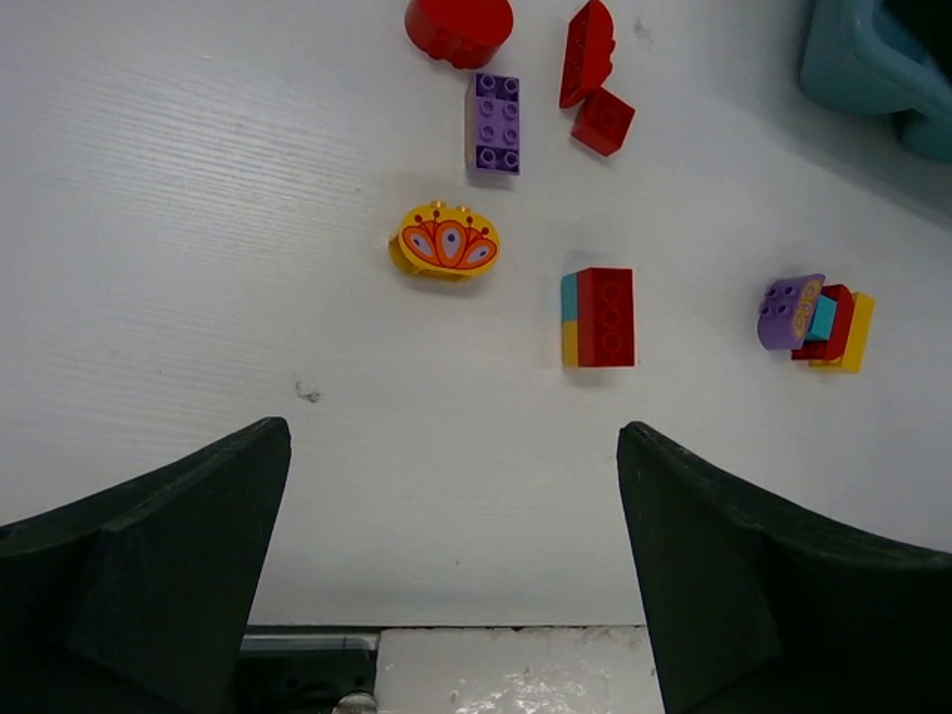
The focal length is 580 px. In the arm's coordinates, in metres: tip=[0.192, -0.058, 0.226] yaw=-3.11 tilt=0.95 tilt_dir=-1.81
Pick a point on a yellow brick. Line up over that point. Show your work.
Yellow brick: pixel (851, 363)
Where the gripper would land: (336, 400)
Error right in the picture ≈ 0.394 m
Error up in the picture ≈ 0.026 m
Picture right, in the arm's axes = (cos(yaw), sin(yaw)) = (cos(-3.11), sin(-3.11)) = (-1.000, -0.032)
Picture up, in the arm's axes = (-sin(yaw), cos(yaw)) = (0.032, -1.000)
Move = error right × picture right + error up × picture up = 0.394 × (-1.000, -0.032) + 0.026 × (0.032, -1.000) = (-0.393, -0.039) m
Goal = tip + move = (0.192, -0.058) + (-0.393, -0.039) = (-0.201, -0.097) m
Length of the move = √((-0.393)² + (-0.039)²) = 0.395 m
Already lined up (within 0.02 m)? 0.395 ≥ 0.02, so no
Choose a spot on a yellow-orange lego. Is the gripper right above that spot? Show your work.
Yellow-orange lego: pixel (448, 244)
Where the gripper would land: (336, 400)
Error right in the picture ≈ 0.060 m
Error up in the picture ≈ 0.092 m
Picture right, in the arm's axes = (cos(yaw), sin(yaw)) = (cos(-3.11), sin(-3.11)) = (-1.000, -0.032)
Picture up, in the arm's axes = (-sin(yaw), cos(yaw)) = (0.032, -1.000)
Move = error right × picture right + error up × picture up = 0.060 × (-1.000, -0.032) + 0.092 × (0.032, -1.000) = (-0.057, -0.094) m
Goal = tip + move = (0.192, -0.058) + (-0.057, -0.094) = (0.135, -0.152) m
Length of the move = √((-0.057)² + (-0.094)²) = 0.110 m
Lined up (within 0.02 m)? 0.110 ≥ 0.02, so no
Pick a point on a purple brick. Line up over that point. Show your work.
Purple brick: pixel (789, 305)
Where the gripper would land: (336, 400)
Error right in the picture ≈ 0.332 m
Error up in the picture ≈ 0.069 m
Picture right, in the arm's axes = (cos(yaw), sin(yaw)) = (cos(-3.11), sin(-3.11)) = (-1.000, -0.032)
Picture up, in the arm's axes = (-sin(yaw), cos(yaw)) = (0.032, -1.000)
Move = error right × picture right + error up × picture up = 0.332 × (-1.000, -0.032) + 0.069 × (0.032, -1.000) = (-0.330, -0.080) m
Goal = tip + move = (0.192, -0.058) + (-0.330, -0.080) = (-0.138, -0.138) m
Length of the move = √((-0.330)² + (-0.080)²) = 0.340 m
Already lined up (within 0.02 m)? 0.340 ≥ 0.02, so no
